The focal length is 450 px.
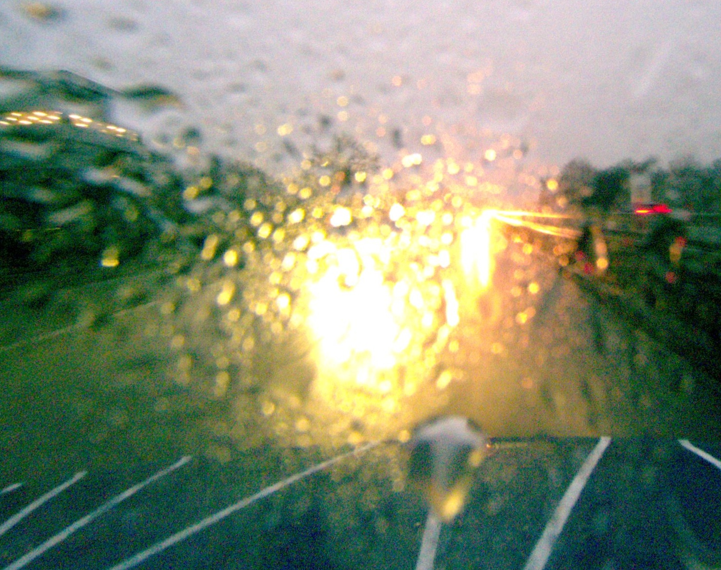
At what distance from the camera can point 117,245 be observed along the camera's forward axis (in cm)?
4183

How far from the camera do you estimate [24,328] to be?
8606 millimetres

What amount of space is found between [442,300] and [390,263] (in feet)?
21.5

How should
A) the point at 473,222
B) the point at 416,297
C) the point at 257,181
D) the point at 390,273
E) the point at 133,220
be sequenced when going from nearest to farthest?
the point at 416,297, the point at 390,273, the point at 473,222, the point at 133,220, the point at 257,181

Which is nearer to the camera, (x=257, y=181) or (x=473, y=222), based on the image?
(x=473, y=222)

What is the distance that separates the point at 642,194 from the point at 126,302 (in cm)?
5137

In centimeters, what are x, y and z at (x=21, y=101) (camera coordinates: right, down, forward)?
(-3800, -2163, 5854)

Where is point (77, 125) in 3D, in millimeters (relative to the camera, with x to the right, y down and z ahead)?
(-32506, -19346, 59028)

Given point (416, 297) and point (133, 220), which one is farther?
point (133, 220)

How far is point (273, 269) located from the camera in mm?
14732

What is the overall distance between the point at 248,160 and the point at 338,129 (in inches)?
1170

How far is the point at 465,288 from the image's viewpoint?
944cm

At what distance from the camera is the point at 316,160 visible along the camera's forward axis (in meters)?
43.2

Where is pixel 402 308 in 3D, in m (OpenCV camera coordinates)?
(0.79, 0.40, 7.92)

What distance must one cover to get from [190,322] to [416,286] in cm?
437

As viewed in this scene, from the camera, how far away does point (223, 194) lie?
60.7 m

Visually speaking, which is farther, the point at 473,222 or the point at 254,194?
the point at 254,194

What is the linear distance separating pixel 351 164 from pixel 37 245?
24869mm

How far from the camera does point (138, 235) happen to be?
42.6 m

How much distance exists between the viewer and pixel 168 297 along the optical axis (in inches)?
426

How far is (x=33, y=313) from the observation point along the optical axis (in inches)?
393

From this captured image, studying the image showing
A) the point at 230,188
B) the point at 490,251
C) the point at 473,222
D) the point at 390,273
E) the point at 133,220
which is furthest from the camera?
the point at 230,188

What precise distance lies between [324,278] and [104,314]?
4779mm
